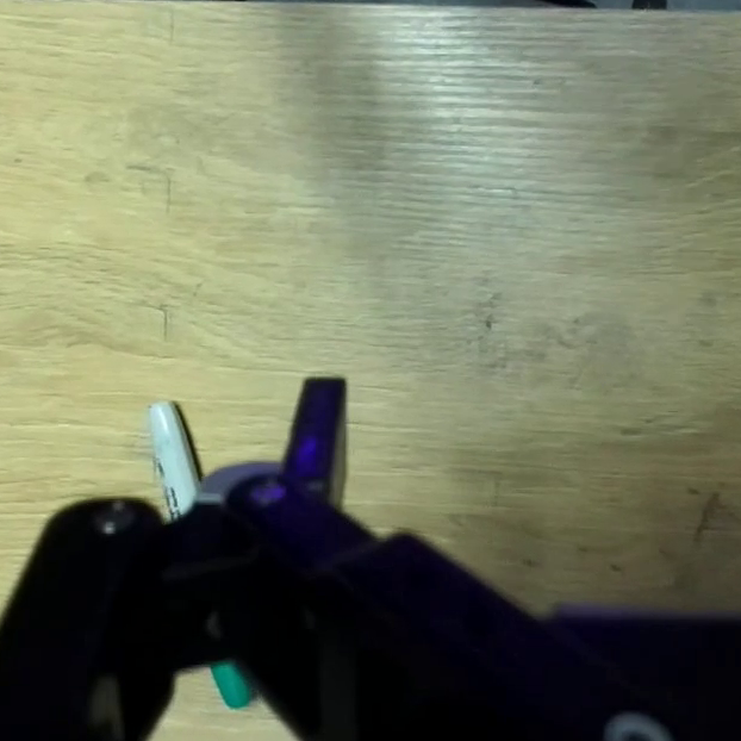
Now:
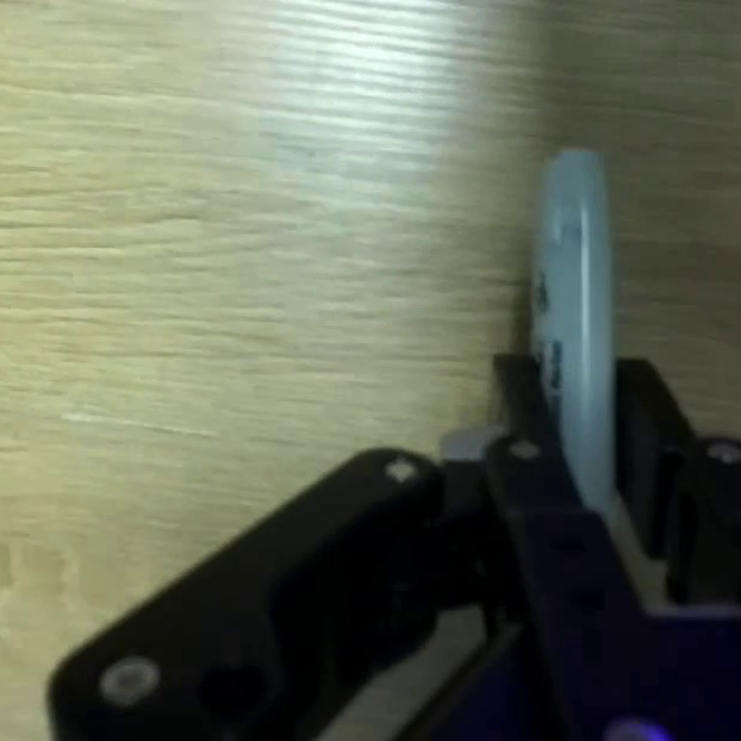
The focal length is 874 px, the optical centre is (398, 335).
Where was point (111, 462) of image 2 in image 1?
hidden
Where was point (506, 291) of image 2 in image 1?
hidden
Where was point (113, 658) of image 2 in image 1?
on the gripper
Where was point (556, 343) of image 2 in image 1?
moved
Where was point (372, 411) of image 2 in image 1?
hidden
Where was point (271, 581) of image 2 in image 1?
on the gripper
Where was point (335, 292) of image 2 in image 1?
hidden
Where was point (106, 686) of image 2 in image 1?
on the gripper
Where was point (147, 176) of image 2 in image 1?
[60, 472]
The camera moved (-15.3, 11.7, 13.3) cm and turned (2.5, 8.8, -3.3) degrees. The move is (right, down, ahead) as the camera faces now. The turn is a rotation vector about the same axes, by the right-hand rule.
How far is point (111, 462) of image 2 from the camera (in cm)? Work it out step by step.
In image 1: hidden, so can't triangulate
Estimated depth: about 25.5 cm
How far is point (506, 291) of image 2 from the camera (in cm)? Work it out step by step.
In image 1: hidden, so can't triangulate
Estimated depth: about 24.9 cm
